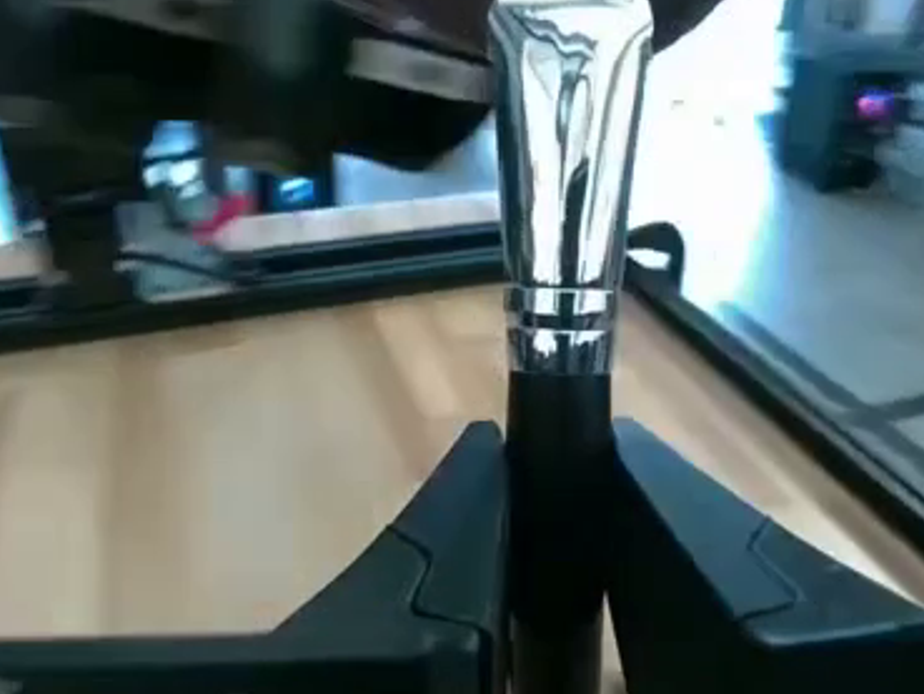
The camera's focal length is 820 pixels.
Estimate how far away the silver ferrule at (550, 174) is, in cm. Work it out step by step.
Real span: about 1.4 cm
Opposite edges: (501, 177), (631, 170)
Apparent span = sqrt((631 - 501)^2 + (177 - 170)^2) = 130 px
Depth = focal length * real span / apparent span = 820 * 1.4 / 130 = 8.8 cm
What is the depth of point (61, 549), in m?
0.37
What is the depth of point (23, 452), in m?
0.43
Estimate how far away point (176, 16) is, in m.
0.17
